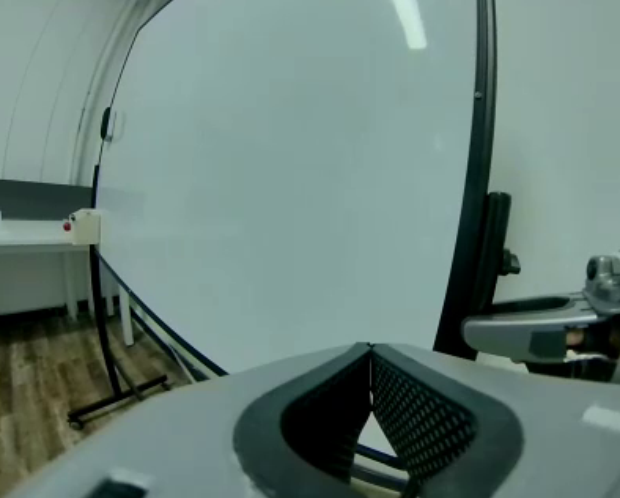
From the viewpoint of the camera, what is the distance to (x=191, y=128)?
1.444 feet

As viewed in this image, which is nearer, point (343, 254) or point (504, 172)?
point (343, 254)

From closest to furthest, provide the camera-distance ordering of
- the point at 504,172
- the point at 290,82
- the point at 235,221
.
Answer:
the point at 290,82 < the point at 235,221 < the point at 504,172

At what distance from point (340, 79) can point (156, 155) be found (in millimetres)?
479

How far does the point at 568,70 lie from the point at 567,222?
0.47 meters

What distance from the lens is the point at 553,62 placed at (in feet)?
1.08

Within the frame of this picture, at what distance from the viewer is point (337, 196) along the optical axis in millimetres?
284

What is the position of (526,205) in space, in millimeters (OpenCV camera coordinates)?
(553, -107, 445)

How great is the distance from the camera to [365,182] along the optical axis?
0.867 ft

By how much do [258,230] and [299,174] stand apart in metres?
0.10

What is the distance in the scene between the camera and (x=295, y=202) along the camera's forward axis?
0.32 m

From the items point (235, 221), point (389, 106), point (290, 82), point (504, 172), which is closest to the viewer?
point (389, 106)

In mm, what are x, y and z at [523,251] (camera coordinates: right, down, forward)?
(546, 17, 460)

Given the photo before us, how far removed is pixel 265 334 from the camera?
37.0cm

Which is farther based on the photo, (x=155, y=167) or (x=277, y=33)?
(x=155, y=167)

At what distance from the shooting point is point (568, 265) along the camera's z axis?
39.0 centimetres

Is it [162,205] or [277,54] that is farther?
[162,205]

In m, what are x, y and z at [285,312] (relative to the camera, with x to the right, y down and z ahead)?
(-0.036, 0.090, 0.342)

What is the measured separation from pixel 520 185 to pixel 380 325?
554 mm

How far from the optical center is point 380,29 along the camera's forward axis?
0.760ft

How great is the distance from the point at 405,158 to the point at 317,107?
0.459ft

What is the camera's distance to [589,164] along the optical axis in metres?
0.33

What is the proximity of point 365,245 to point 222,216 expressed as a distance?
24.8cm
